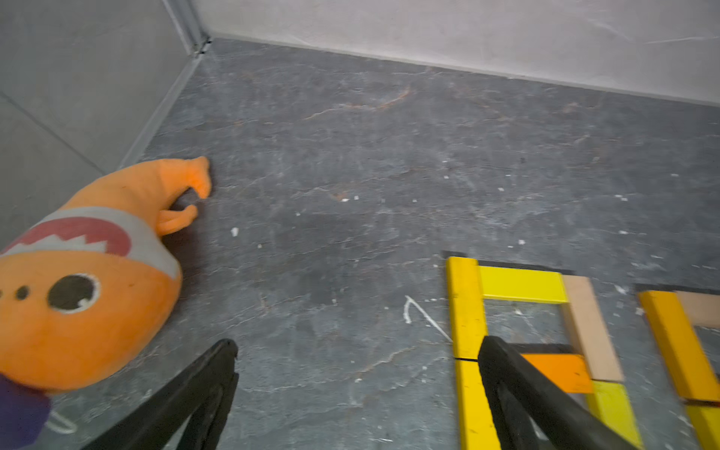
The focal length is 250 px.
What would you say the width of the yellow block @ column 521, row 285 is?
3.1 cm
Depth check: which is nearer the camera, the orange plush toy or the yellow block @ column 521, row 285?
The orange plush toy
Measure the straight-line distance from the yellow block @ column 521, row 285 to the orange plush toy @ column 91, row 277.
36.2 cm
